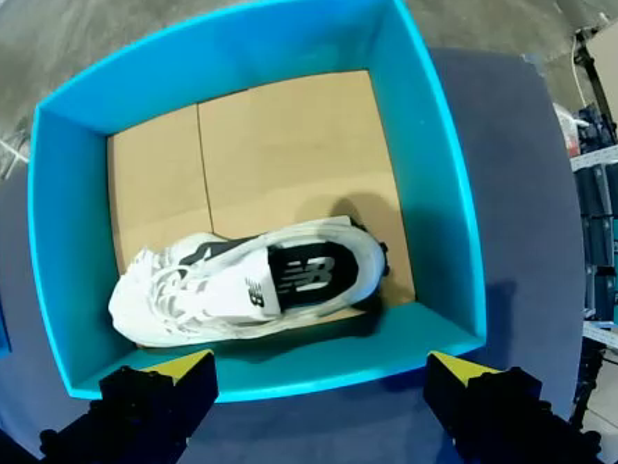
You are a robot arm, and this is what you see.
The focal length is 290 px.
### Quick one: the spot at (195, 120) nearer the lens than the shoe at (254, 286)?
No

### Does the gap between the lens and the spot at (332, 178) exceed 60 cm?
No

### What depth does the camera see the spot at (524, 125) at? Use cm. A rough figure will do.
32 cm

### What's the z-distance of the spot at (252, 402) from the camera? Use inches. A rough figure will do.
12 in

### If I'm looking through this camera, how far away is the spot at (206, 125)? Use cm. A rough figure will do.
32 cm

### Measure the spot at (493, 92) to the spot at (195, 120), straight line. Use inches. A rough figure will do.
16 in

